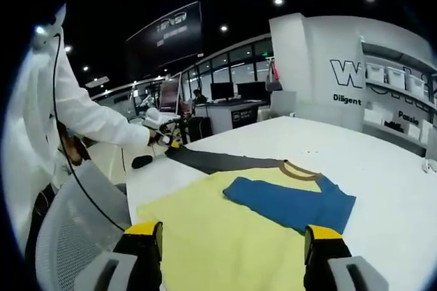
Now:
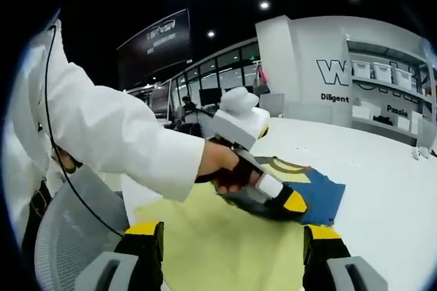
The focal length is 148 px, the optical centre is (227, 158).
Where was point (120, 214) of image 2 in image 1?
[123, 209]
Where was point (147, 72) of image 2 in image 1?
[157, 65]
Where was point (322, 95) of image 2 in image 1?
[335, 96]
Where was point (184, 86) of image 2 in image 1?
[195, 79]
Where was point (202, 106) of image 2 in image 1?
[213, 100]
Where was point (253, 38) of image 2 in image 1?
[266, 34]
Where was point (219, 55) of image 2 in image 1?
[231, 50]
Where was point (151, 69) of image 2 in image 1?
[161, 61]
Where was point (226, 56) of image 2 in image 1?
[238, 51]
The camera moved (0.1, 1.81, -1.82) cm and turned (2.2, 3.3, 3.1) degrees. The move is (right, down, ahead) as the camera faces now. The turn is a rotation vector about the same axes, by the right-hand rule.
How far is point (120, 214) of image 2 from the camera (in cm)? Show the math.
In image 1: (123, 209)
Lens distortion: too large to triangulate
Estimated depth: about 28.5 cm
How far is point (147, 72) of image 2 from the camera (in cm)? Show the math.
In image 1: (157, 65)
Lens distortion: too large to triangulate
Estimated depth: about 64.8 cm
